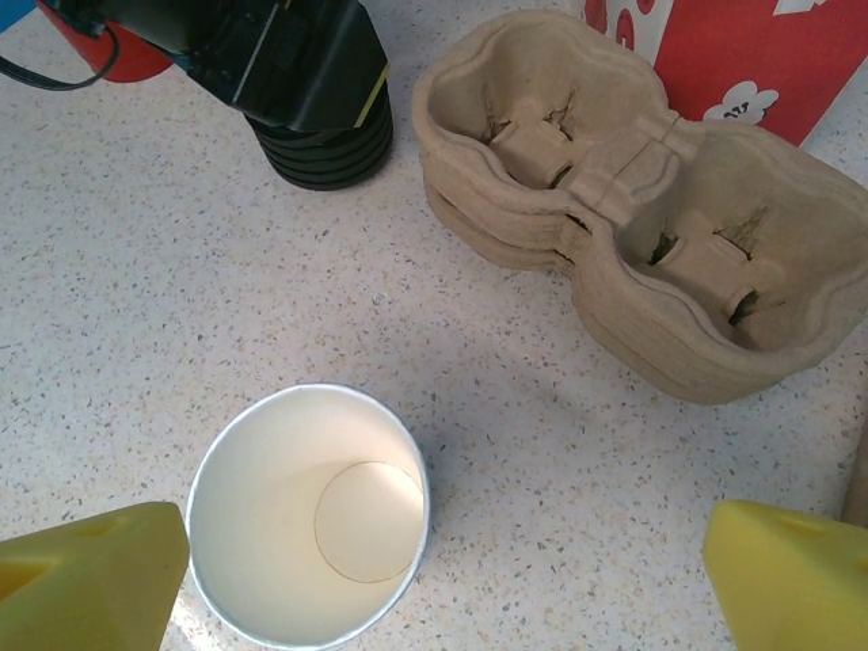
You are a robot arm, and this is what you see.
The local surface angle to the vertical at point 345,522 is 89 deg.
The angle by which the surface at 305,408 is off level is 85 deg.
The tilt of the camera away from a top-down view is 23 deg.
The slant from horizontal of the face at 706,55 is 86 deg.
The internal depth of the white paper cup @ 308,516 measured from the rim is 110 millimetres.
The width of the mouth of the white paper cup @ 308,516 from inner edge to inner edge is 77 millimetres.
